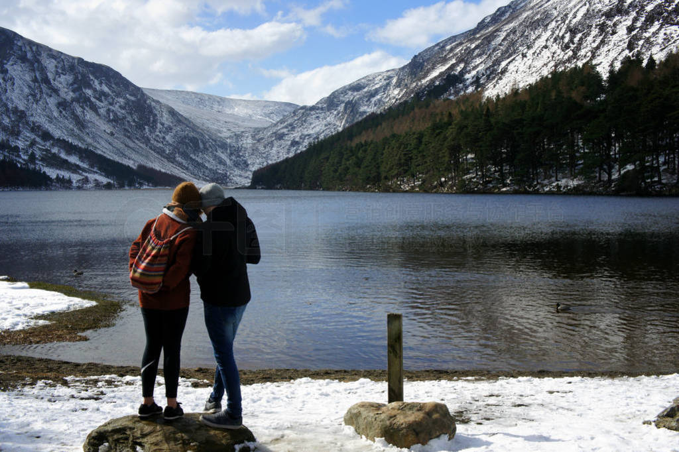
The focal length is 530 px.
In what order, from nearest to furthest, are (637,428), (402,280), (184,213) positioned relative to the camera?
(184,213) → (637,428) → (402,280)

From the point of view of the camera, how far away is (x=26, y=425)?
7.86m

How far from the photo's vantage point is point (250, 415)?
364 inches

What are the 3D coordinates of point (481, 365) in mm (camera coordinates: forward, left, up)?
(14711, -3902, -3847)

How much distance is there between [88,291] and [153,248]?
22036 mm

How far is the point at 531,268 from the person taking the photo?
30625mm

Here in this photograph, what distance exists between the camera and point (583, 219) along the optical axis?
56.3m

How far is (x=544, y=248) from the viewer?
1496 inches

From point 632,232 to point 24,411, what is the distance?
151ft

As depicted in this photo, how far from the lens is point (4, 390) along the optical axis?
995 cm

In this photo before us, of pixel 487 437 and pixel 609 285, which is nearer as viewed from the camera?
pixel 487 437

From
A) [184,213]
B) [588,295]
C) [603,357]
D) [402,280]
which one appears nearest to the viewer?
[184,213]

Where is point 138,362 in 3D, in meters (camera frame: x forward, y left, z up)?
(15.33, 5.78, -3.93)

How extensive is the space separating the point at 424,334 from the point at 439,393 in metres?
6.93

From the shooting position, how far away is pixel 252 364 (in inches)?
598

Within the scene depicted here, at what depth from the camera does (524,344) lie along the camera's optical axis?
54.4ft

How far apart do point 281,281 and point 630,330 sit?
1673 cm

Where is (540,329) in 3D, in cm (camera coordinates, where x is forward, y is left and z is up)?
(1830, -690, -353)

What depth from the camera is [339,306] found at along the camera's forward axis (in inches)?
878

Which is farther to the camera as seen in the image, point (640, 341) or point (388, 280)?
point (388, 280)

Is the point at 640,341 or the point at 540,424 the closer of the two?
the point at 540,424

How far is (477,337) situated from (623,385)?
6303 millimetres

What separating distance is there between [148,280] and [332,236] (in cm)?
4195
